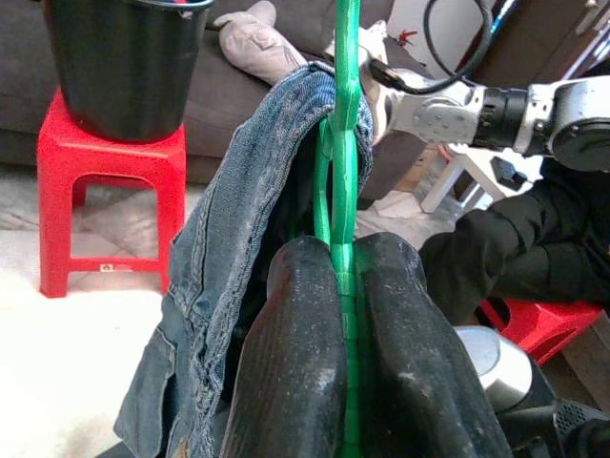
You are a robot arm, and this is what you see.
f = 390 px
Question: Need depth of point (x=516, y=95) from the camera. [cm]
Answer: 33.5 centimeters

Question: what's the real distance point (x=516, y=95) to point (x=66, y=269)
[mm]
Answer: 913 millimeters

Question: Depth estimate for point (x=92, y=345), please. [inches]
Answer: 33.4 inches

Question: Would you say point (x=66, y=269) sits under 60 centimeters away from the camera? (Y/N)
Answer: N

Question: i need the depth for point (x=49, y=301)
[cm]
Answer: 88.0 centimeters

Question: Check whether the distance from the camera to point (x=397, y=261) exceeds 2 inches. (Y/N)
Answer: Y

